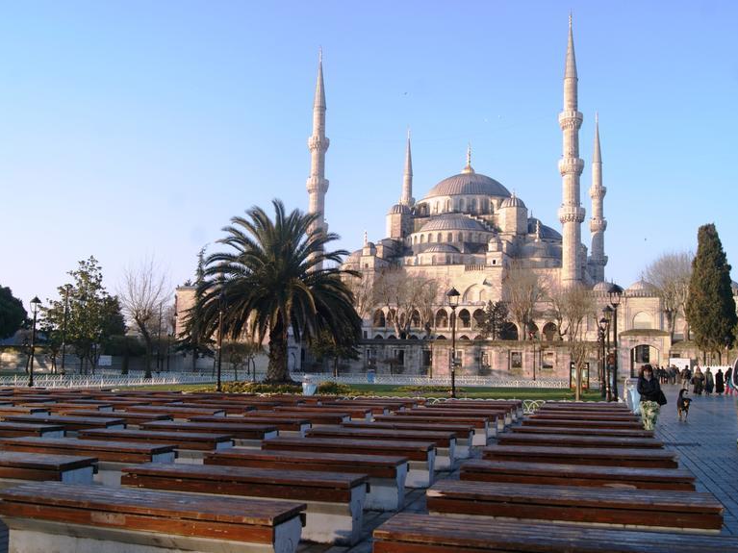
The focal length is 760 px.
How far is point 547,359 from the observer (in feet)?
164

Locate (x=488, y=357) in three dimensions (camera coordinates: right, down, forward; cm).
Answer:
(808, 549, 5217)

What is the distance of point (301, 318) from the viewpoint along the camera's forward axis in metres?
23.3

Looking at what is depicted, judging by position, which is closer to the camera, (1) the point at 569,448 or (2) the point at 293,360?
(1) the point at 569,448

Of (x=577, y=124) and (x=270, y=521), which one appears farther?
(x=577, y=124)

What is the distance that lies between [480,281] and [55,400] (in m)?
62.7

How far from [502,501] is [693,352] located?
169 ft

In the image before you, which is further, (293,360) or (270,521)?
(293,360)

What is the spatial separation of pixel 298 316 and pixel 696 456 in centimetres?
1486

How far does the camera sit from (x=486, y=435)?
34.3 feet

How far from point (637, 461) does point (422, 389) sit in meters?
22.2

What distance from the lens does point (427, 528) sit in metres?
3.49

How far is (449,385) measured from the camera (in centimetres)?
3475

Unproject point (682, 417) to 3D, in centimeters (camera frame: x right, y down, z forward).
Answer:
(656, 296, 1625)

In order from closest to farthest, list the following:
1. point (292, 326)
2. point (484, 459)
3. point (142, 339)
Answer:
point (484, 459), point (292, 326), point (142, 339)

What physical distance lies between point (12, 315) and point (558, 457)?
4806cm

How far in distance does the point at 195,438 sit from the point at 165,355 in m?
47.3

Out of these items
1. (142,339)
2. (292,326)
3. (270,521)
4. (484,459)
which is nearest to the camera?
(270,521)

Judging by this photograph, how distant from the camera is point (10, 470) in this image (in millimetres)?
5245

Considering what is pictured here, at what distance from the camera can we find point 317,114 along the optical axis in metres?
63.4

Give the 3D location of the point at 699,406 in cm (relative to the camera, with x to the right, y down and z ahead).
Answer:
(900, 355, 2123)

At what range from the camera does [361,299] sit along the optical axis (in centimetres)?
6115

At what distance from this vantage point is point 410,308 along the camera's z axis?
2406 inches
